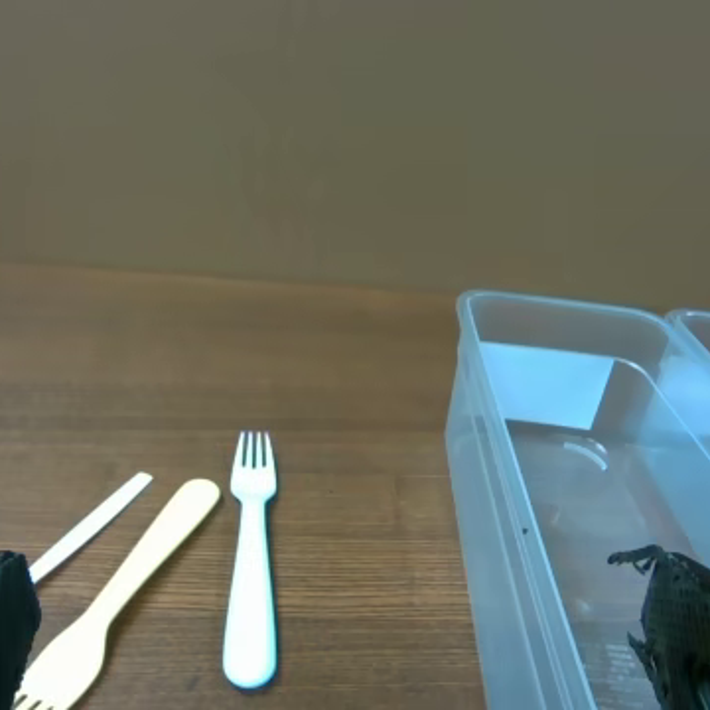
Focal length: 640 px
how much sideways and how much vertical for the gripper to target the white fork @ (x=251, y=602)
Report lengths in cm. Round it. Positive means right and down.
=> (-4, 16)
